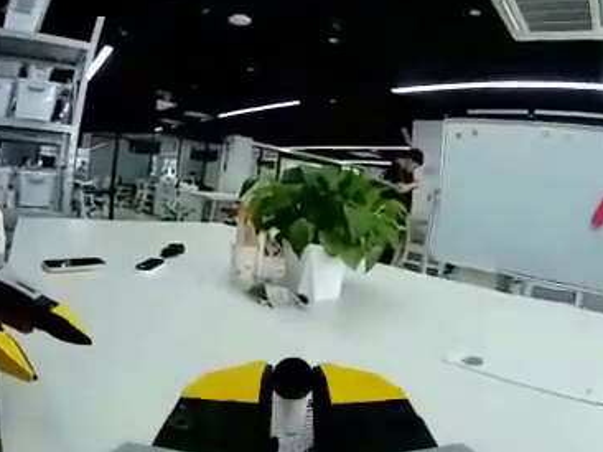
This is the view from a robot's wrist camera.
Input: From the camera's view, to reach the plant at (x=336, y=208), which way must the whiteboard at (x=523, y=183) travel horizontally?
Output: Left.
Input: Relative to the camera, is the whiteboard at (x=523, y=183) closer or farther than the plant at (x=336, y=208)?
Output: Farther.
